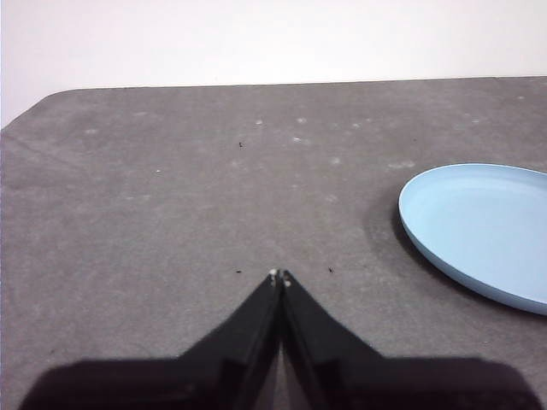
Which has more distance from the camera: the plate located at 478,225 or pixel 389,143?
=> I'd go with pixel 389,143.
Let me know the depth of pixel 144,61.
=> The camera is 28.2 inches from pixel 144,61.
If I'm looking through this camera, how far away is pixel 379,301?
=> It's 11.2 inches away.
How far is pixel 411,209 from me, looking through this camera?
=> Its depth is about 14.3 inches.
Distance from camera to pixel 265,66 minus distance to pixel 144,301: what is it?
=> Approximately 18.0 inches.
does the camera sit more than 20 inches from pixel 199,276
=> no
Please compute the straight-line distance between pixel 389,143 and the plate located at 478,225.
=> Just about 7.8 inches.
